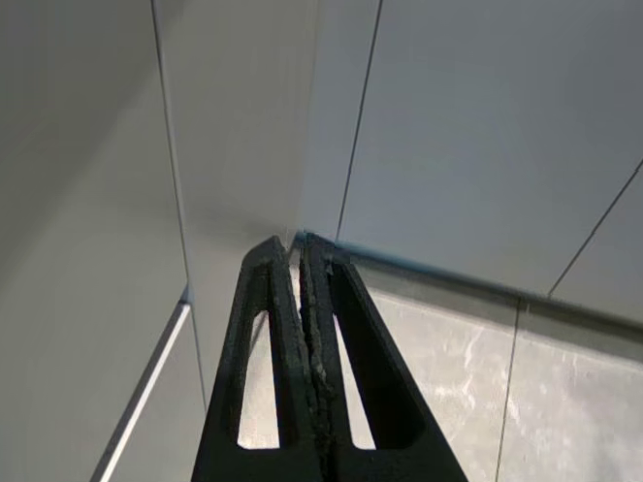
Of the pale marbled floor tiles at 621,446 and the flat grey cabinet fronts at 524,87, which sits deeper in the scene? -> pale marbled floor tiles
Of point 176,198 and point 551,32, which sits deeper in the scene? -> point 551,32
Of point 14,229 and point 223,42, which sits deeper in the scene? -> point 223,42
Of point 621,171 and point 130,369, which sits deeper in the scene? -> point 621,171
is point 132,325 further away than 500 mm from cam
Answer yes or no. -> no
